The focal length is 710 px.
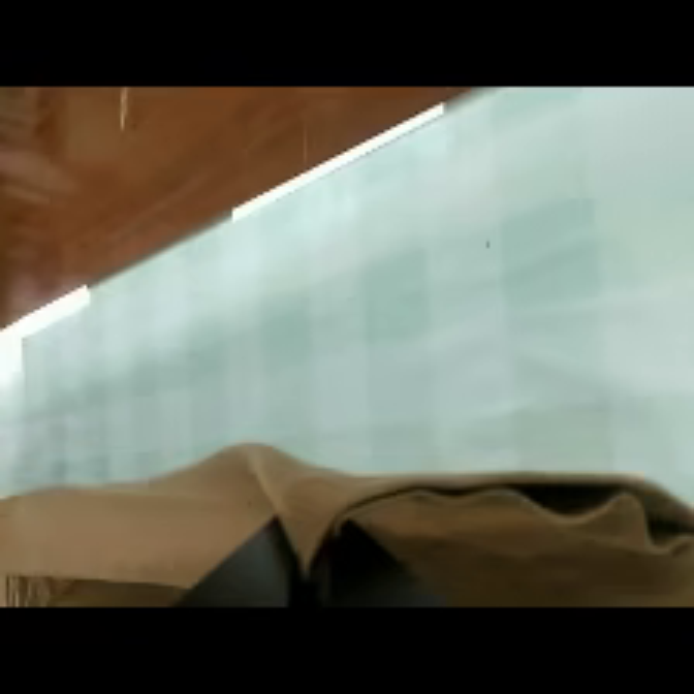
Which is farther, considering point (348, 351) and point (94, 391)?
point (94, 391)

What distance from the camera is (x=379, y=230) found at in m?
0.326

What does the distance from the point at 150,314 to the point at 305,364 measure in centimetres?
16.1

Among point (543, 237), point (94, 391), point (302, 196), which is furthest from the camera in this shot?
point (94, 391)

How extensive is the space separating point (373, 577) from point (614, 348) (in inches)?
5.76

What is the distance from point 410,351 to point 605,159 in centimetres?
10.8

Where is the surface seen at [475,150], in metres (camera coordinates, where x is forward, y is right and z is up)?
(0.286, 0.070, 0.095)

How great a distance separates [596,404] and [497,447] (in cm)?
4.4

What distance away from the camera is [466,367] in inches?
11.42

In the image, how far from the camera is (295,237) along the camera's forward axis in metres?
0.369

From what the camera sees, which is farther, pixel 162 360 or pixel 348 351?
pixel 162 360

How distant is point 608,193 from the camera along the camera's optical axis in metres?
0.246

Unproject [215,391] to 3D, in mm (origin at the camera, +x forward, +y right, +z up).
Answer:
(425, -51, -4)

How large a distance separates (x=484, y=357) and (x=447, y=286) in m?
0.035

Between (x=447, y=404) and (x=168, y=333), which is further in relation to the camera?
(x=168, y=333)

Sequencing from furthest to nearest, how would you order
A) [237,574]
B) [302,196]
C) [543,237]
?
[302,196] > [543,237] > [237,574]

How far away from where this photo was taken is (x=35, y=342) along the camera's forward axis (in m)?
0.633

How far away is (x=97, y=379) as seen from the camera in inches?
21.38

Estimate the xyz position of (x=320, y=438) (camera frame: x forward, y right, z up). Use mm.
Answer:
(356, 10, -27)

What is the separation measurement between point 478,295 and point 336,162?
10.9 centimetres

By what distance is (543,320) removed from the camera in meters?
0.264

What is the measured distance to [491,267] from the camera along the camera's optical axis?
0.923ft

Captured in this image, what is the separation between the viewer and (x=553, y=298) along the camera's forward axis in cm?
26.2
